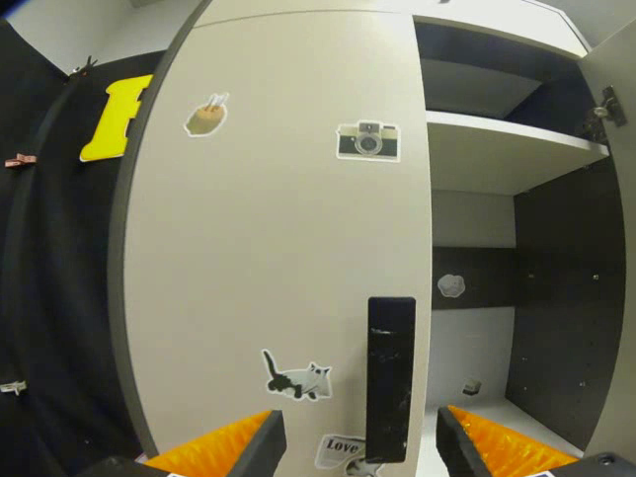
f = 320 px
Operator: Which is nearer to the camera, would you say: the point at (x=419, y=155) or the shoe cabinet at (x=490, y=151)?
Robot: the point at (x=419, y=155)
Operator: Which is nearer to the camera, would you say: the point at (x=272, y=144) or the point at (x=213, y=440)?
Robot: the point at (x=213, y=440)
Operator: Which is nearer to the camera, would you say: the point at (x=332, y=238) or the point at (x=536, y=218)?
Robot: the point at (x=332, y=238)
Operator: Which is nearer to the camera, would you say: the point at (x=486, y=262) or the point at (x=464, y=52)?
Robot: the point at (x=464, y=52)
